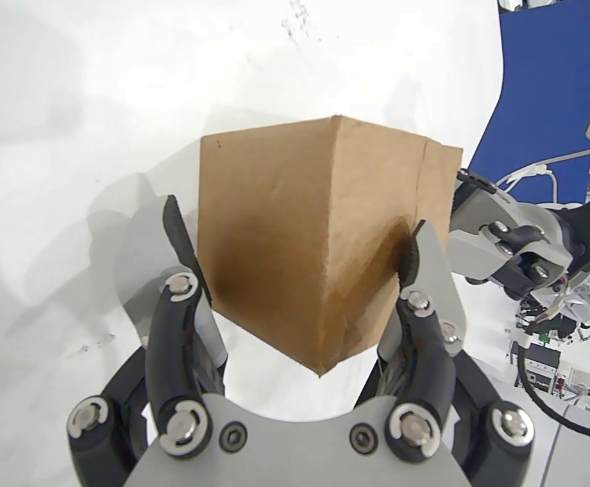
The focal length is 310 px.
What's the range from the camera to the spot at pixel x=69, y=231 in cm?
11.1 cm
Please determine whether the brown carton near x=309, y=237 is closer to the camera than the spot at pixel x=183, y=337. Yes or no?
no
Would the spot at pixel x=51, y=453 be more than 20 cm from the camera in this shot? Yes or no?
no
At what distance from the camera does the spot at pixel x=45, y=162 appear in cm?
10.1 cm
